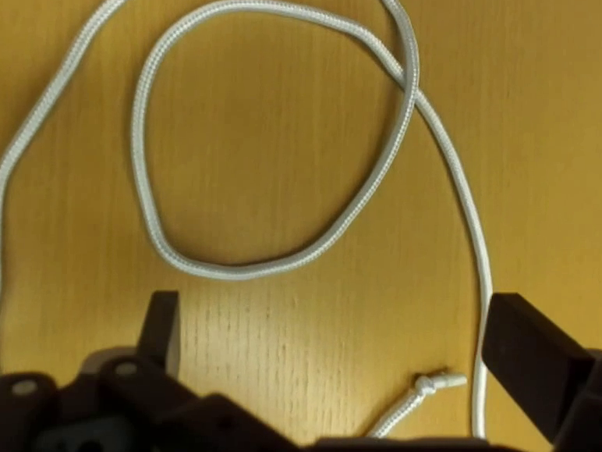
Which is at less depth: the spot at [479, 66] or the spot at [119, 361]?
The spot at [119, 361]
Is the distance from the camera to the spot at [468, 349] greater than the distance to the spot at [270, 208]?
Yep
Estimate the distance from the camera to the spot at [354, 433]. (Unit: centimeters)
29.9cm
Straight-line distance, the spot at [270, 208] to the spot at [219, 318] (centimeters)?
5.9cm
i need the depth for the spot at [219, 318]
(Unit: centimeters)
26.9cm
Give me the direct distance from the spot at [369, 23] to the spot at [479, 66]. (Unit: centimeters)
7.1cm
